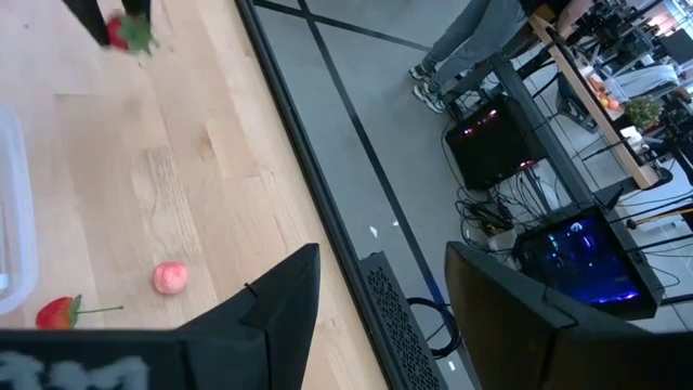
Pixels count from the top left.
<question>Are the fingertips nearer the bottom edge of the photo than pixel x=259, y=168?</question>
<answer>yes</answer>
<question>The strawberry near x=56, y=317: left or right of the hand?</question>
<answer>left</answer>
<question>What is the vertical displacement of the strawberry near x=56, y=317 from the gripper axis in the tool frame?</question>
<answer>down 123 millimeters</answer>
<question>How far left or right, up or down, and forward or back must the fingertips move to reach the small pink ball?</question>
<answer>left 170 millimeters, down 122 millimeters, forward 172 millimeters</answer>
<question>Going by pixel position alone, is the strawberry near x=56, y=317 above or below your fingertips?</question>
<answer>below</answer>
